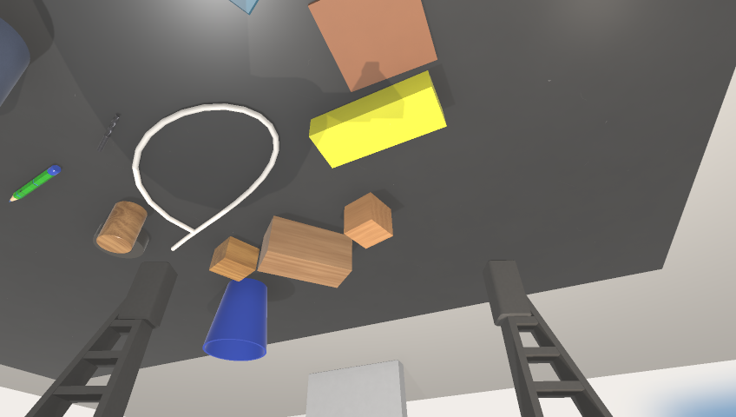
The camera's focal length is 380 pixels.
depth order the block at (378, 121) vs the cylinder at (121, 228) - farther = The cylinder
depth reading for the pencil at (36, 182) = 41.1 cm
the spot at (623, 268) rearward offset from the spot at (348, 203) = 13.2 cm
